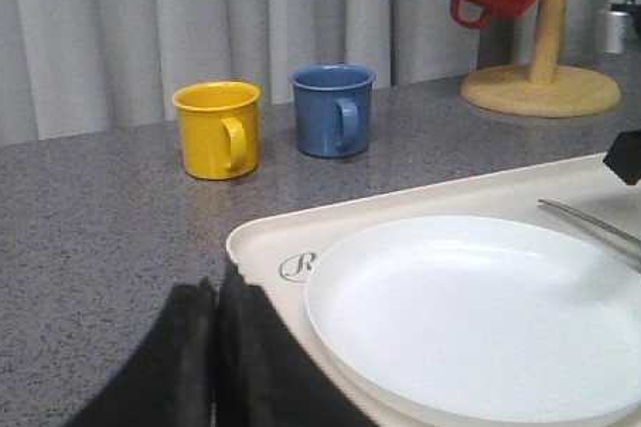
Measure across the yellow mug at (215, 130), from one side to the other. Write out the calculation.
Real span ≈ 6.8 cm
Edge pixels: (180, 130), (258, 130)
Span in the image = 258 − 180 = 78 px
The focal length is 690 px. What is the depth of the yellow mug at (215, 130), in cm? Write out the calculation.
Distance = focal length × real span ÷ span in the image = 690 × 6.8 ÷ 78 = 60.2 cm
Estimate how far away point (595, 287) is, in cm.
40.1
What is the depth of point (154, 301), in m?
0.44
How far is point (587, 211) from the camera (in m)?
0.50
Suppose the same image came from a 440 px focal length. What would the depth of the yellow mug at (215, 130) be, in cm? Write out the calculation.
Distance = focal length × real span ÷ span in the image = 440 × 6.8 ÷ 78 = 38.4 cm
